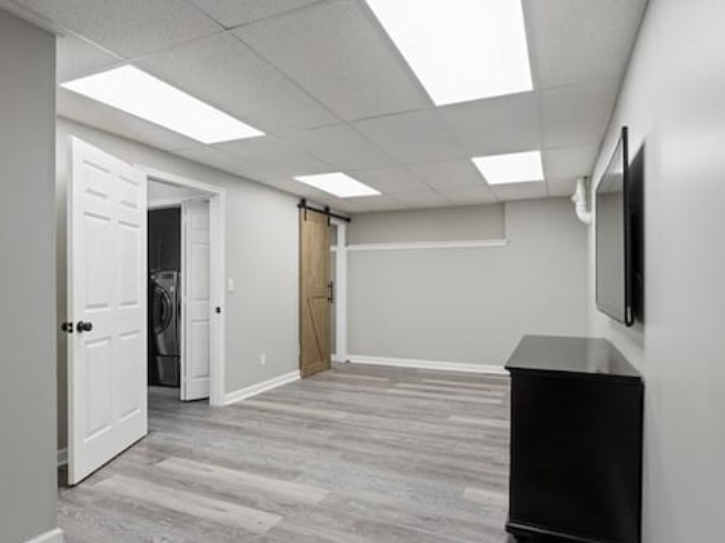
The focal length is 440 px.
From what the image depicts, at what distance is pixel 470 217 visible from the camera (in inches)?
245

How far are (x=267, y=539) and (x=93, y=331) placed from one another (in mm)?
1680

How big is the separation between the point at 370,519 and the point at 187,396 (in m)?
2.98

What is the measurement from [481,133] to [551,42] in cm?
118

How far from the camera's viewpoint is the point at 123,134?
3179 millimetres

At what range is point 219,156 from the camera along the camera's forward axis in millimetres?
3758

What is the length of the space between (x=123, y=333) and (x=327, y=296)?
137 inches

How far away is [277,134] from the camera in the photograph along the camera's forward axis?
3.19 m

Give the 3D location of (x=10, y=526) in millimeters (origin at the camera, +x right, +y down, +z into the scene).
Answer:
(-1477, 1070, 1790)

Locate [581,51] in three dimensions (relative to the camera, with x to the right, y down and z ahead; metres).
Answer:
(1.02, -1.02, 2.05)

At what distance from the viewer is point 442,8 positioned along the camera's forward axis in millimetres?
1738

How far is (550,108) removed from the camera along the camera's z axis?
8.95 feet

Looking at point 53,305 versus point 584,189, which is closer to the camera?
point 53,305

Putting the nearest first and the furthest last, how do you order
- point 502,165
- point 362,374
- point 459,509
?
point 459,509, point 502,165, point 362,374

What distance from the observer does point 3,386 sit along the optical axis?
1.77m

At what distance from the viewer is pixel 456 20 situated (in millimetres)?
1822

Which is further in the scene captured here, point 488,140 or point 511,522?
point 488,140

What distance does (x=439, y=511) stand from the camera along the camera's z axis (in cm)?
233

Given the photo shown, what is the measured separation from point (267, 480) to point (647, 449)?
6.65 feet

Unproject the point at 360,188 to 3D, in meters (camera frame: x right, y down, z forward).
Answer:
(-0.02, -0.97, 5.06)

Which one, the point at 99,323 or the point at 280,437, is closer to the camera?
the point at 99,323

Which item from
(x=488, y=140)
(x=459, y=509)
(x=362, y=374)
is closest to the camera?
(x=459, y=509)

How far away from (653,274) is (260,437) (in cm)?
289
